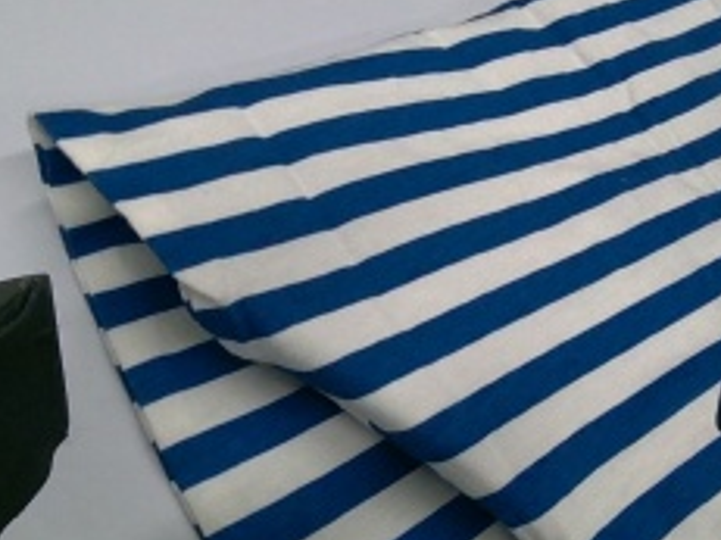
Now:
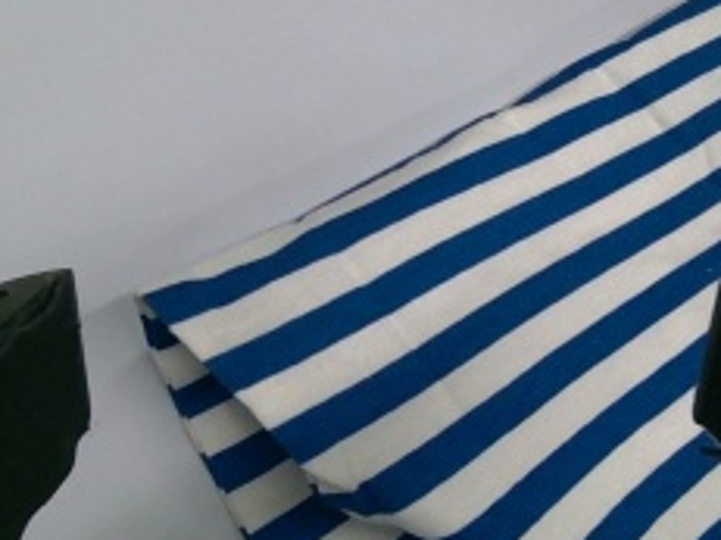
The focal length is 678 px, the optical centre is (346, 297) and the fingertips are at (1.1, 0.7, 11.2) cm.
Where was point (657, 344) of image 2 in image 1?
[566, 237]
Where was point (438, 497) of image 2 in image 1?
[316, 327]
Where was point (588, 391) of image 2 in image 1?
[492, 265]
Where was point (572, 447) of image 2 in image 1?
[471, 310]
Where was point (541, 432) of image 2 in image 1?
[438, 290]
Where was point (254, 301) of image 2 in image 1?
[148, 132]
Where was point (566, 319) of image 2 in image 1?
[473, 201]
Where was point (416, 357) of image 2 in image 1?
[310, 203]
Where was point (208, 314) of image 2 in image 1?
[100, 136]
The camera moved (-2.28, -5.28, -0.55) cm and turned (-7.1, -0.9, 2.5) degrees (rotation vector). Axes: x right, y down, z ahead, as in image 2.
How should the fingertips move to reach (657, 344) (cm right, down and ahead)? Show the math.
Same point in image 1: (566, 237)
Lens distortion: small
Corrected for the turn = (566, 237) rotated by (7.1, 0.9, -2.5) degrees = (578, 140)
Parallax in y = 140 - 344 = -204 px
Pixels from centre = 140 - 297 = -157 px
Depth = (focal length * move down - pixels from centre * move ahead) / parallax = (678 * (-5.28) - (-157) * (-0.55)) / (-204) = (-3579.84 - 86.35) / (-204) = -3666.19 / (-204) = 18.0 cm
Right of the camera = (x - centre x) * depth / focal length = (657 - 346) * 18.0 / 678 = 8.3 cm
Down from the camera = (y - centre y) * depth / focal length = (344 - 297) * 18.0 / 678 = 1.2 cm
Offset = (right, down, depth) - fingertips = (8.3, 1.2, 18.0) - (1.1, 0.7, 11.2) = (7.2, 0.5, 6.8) cm
Between the fingers? no
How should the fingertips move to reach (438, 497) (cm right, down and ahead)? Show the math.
Same point in image 1: (316, 327)
Lens distortion: small
Corrected for the turn = (316, 327) rotated by (7.1, 0.9, -2.5) degrees = (326, 244)
Parallax in y = 244 - 497 = -253 px
Pixels from centre = 244 - 297 = -53 px
Depth = (focal length * move down - pixels from centre * move ahead) / parallax = (678 * (-5.28) - (-53) * (-0.55)) / (-253) = (-3579.84 - 29.15) / (-253) = -3608.99 / (-253) = 14.3 cm
Right of the camera = (x - centre x) * depth / focal length = (438 - 346) * 14.3 / 678 = 1.9 cm
Down from the camera = (y - centre y) * depth / focal length = (497 - 297) * 14.3 / 678 = 4.2 cm
Offset = (right, down, depth) - fingertips = (1.9, 4.2, 14.3) - (1.1, 0.7, 11.2) = (0.8, 3.5, 3.1) cm
Between the fingers? no
